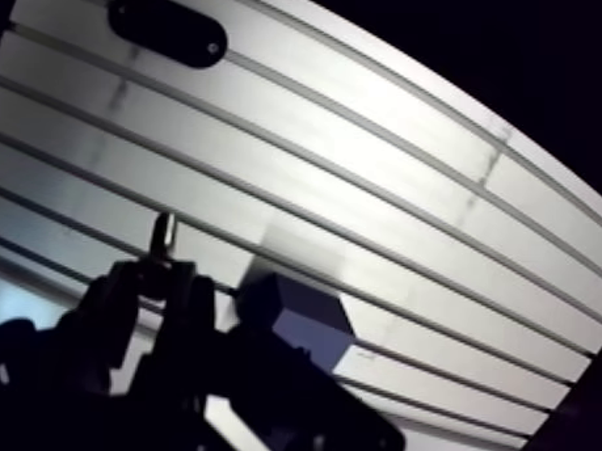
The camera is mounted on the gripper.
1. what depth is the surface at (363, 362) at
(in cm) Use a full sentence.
The range from the camera to the surface at (363, 362) is 53.1 cm.
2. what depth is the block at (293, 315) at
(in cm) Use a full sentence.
The range from the camera to the block at (293, 315) is 41.7 cm.
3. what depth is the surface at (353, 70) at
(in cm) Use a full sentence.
The range from the camera to the surface at (353, 70) is 42.4 cm.
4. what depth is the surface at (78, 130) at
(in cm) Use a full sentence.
The range from the camera to the surface at (78, 130) is 40.1 cm.
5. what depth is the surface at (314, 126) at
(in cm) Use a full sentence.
The range from the camera to the surface at (314, 126) is 43.5 cm.
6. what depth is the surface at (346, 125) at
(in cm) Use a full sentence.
The range from the camera to the surface at (346, 125) is 43.9 cm.
